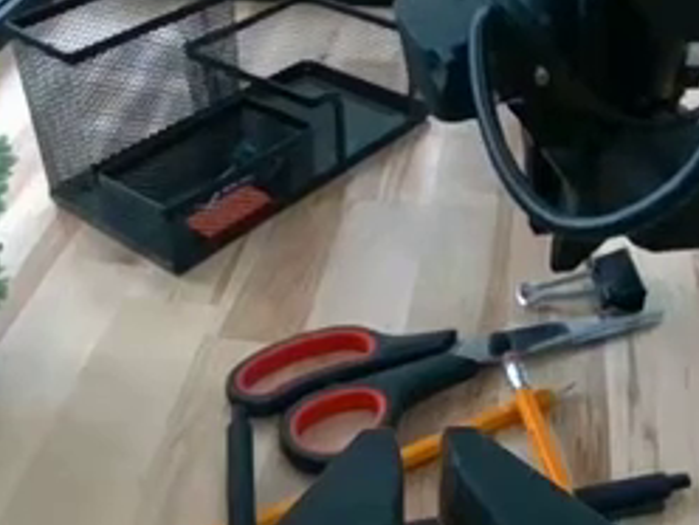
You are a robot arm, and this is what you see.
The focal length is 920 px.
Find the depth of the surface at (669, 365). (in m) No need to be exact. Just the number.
0.39
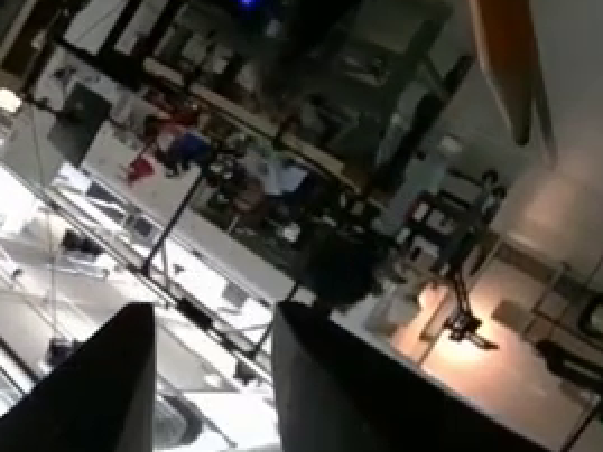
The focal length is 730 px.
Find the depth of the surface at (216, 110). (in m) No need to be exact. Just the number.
3.53
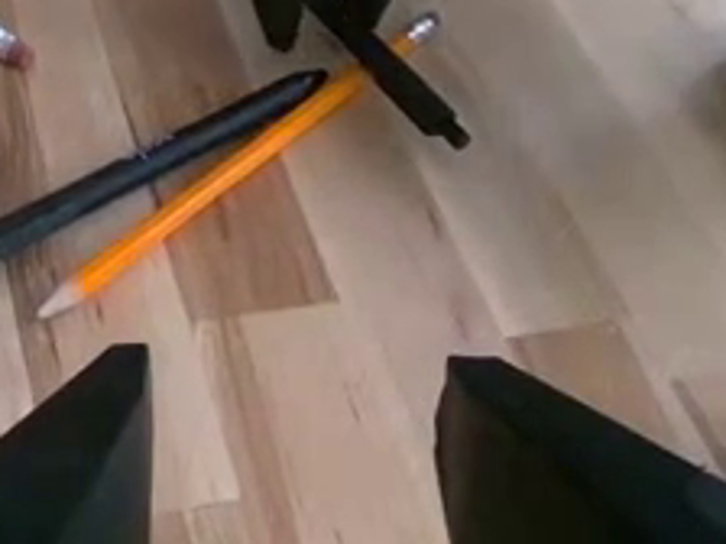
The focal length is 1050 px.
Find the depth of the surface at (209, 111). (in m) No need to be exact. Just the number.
0.32
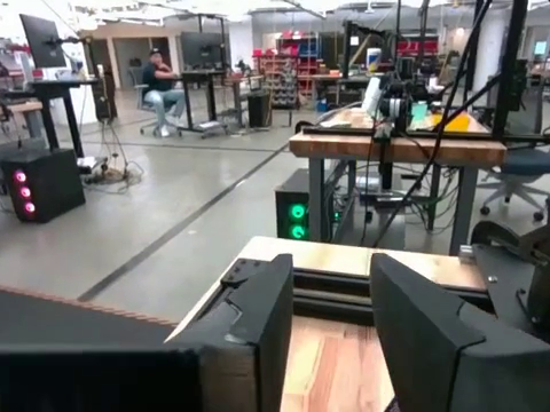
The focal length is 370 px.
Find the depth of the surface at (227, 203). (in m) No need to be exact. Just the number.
3.08
